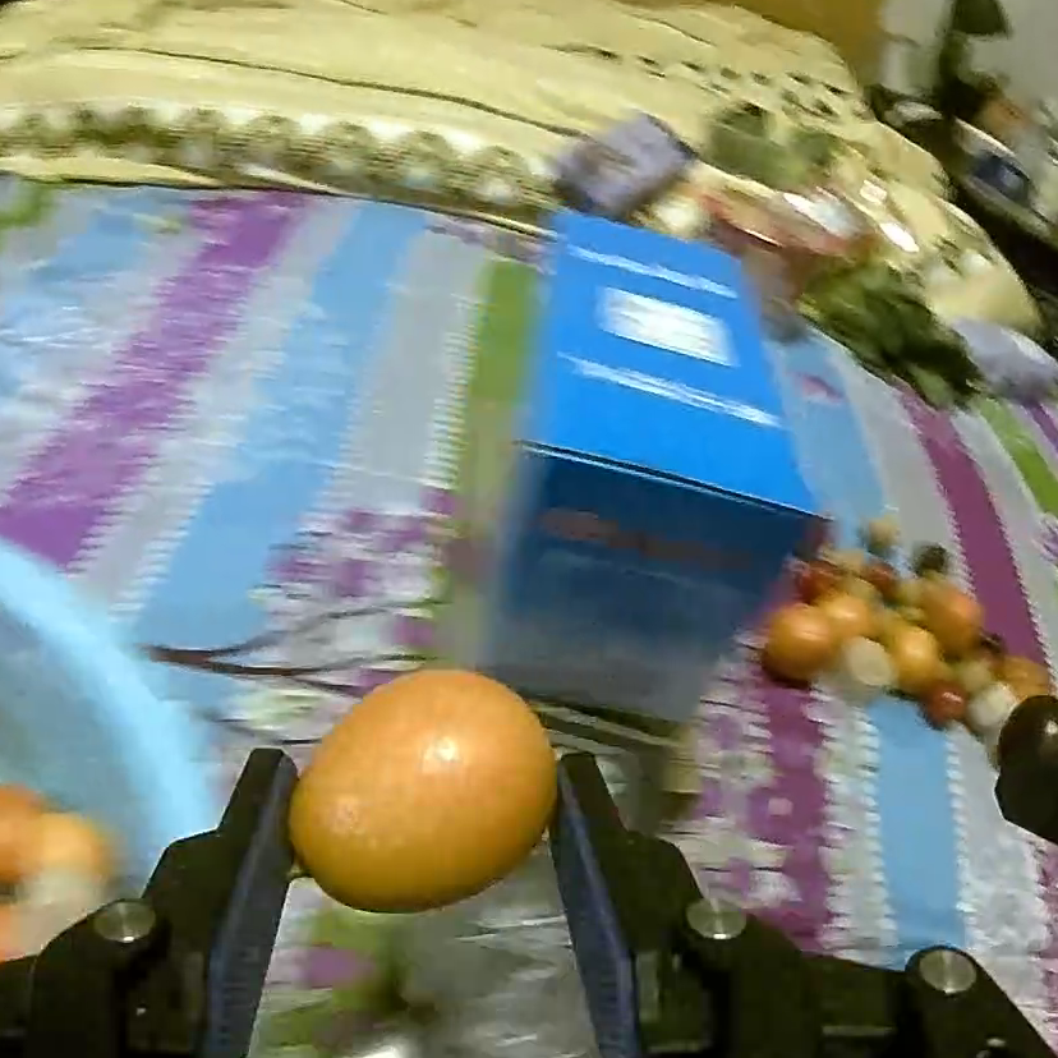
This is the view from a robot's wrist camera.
Query: If a report wrongly lists one of the blue box at (658,498) or the large yellow-orange fruit at (423,797) as the larger, which one does it list?
Result: the large yellow-orange fruit
Query: If the blue box at (658,498) and the large yellow-orange fruit at (423,797) were each laid flat in a case, which would need the shorter case, the large yellow-orange fruit at (423,797) or the blue box at (658,498)?
Result: the large yellow-orange fruit
